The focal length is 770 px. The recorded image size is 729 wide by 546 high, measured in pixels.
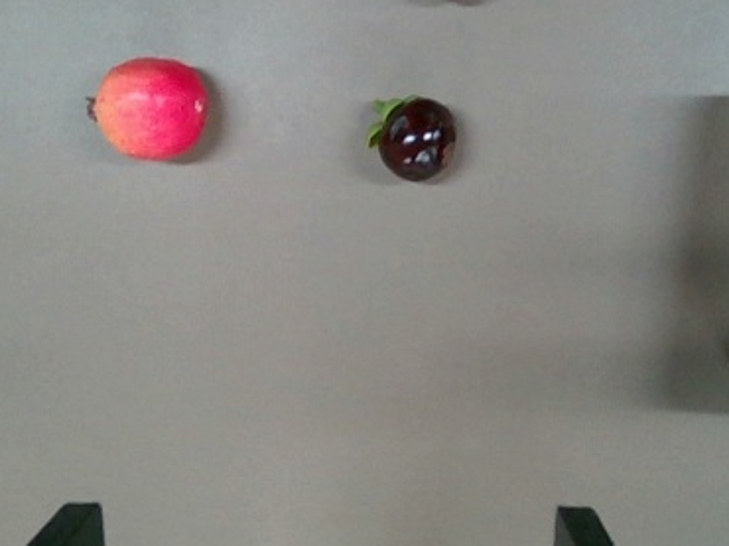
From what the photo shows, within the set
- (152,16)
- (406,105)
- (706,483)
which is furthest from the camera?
(706,483)

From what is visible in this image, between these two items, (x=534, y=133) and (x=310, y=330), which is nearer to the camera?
(x=534, y=133)

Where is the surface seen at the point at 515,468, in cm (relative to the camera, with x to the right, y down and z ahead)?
(12.6, 16.3, 63.9)

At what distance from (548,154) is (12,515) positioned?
55.1cm

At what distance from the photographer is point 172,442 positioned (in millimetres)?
653

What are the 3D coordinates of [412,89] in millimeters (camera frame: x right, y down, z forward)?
(38, -142, 590)

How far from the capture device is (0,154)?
2.023ft

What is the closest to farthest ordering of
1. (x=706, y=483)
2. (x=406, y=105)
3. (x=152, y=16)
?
(x=406, y=105) → (x=152, y=16) → (x=706, y=483)

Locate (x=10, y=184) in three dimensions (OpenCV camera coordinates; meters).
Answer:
(-0.287, -0.072, 0.621)

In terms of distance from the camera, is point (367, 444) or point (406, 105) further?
point (367, 444)

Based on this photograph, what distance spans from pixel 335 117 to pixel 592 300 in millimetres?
251

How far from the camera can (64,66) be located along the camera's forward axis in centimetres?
60.1

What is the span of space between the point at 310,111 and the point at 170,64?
0.11m

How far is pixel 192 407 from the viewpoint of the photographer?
0.65 metres

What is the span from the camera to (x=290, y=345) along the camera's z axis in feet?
2.07

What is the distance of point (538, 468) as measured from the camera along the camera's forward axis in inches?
25.12

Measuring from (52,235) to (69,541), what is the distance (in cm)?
53.6

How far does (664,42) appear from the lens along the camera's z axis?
0.57 m

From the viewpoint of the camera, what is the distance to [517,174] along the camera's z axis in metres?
0.60

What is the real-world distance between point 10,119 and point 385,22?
0.31 m

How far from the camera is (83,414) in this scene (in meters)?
0.65

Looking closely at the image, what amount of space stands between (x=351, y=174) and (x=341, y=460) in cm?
23.9
